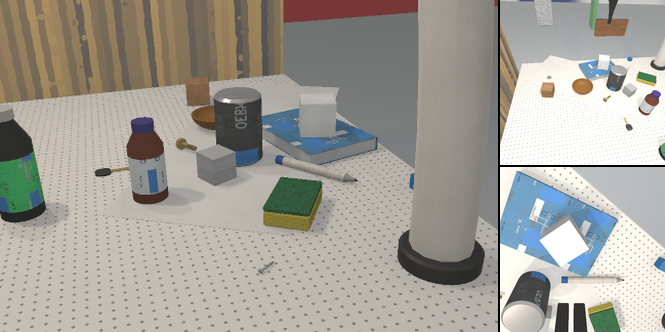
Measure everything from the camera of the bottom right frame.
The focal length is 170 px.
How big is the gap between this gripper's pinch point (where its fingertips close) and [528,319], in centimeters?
20.9

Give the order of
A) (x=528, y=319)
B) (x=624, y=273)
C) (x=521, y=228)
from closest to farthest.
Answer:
(x=528, y=319), (x=521, y=228), (x=624, y=273)

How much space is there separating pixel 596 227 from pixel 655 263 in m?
0.162

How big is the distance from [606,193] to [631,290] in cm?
62.9

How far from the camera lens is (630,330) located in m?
0.459

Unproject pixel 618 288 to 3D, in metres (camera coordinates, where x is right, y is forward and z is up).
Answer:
(0.082, 0.410, -0.091)

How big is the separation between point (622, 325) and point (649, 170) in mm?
770

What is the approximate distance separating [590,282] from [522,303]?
156 millimetres

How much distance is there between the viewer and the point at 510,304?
0.277 metres

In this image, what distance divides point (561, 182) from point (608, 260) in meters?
0.187

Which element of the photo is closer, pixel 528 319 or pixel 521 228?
pixel 528 319

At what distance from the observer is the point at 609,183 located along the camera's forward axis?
89.5 centimetres

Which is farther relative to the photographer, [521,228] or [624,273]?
[624,273]

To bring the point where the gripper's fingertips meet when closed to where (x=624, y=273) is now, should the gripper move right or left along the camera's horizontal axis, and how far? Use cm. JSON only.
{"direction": "right", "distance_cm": 10.2}

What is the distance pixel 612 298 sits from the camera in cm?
41.9

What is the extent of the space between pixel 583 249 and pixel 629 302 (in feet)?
0.727

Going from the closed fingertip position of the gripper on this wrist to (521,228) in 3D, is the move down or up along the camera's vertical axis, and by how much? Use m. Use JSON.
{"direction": "up", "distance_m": 0.076}

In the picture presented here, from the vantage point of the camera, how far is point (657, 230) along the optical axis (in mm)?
1009

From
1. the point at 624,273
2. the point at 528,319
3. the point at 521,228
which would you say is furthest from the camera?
the point at 624,273

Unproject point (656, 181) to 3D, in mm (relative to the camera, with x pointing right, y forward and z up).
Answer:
(377, 912, 347)

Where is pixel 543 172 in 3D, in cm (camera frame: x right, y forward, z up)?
(-7.1, 30.9, 13.8)

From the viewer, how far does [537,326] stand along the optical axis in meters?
0.293

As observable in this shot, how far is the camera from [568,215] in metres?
0.300

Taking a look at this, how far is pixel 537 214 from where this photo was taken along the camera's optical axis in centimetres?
31.3

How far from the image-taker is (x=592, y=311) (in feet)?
1.339
